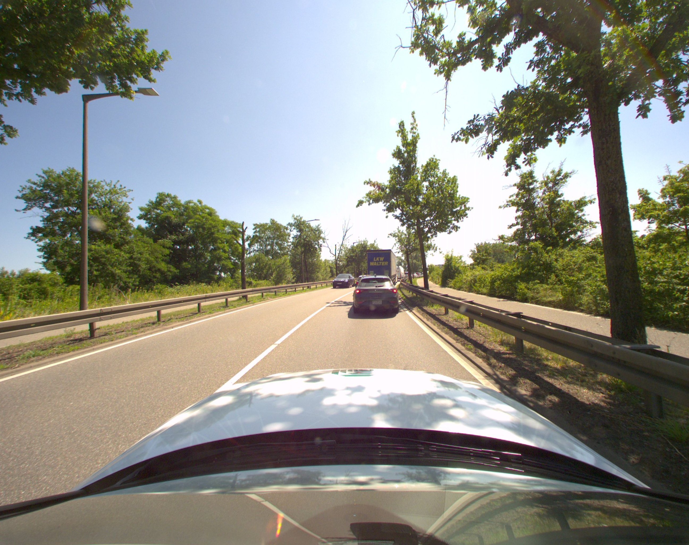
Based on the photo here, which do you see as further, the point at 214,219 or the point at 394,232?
the point at 214,219

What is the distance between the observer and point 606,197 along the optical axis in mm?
3300

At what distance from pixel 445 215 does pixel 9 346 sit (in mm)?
15479

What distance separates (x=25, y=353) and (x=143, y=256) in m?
20.1

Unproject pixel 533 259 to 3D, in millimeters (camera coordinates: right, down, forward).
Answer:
(8068, -484, 11295)

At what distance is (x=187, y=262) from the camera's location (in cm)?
2727

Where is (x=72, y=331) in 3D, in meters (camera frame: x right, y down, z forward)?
(-7.20, 1.57, 6.71)

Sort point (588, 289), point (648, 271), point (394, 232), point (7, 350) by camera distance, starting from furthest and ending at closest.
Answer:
point (394, 232)
point (588, 289)
point (648, 271)
point (7, 350)

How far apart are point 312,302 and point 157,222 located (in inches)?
1014

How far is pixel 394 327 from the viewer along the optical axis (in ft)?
23.4

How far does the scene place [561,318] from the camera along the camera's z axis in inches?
265

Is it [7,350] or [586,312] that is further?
[586,312]

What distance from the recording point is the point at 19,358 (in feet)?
15.6

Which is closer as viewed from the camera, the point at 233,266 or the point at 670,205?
the point at 670,205

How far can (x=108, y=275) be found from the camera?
18340 millimetres

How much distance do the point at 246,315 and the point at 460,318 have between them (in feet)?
25.0

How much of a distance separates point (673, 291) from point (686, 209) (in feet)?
10.4

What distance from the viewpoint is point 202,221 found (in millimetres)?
29508

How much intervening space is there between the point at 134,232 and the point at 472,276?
2974cm

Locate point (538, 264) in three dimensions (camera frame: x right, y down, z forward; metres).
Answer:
(8.33, -0.27, 11.37)

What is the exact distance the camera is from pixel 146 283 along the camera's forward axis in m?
25.9

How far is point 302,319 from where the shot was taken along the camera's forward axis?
862cm

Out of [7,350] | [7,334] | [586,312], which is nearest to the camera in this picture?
[7,334]
